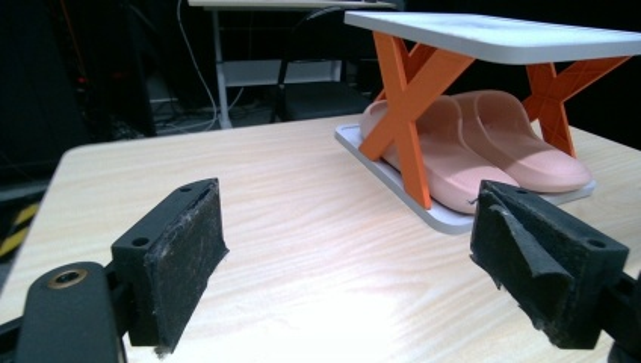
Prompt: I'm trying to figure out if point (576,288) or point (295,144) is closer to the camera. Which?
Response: Point (576,288).

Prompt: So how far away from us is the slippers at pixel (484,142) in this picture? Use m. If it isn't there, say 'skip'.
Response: 0.397 m.

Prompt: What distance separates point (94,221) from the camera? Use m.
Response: 0.310 m.

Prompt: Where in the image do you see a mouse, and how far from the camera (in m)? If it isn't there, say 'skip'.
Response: skip

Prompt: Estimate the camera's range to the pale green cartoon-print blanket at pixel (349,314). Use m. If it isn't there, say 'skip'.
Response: skip

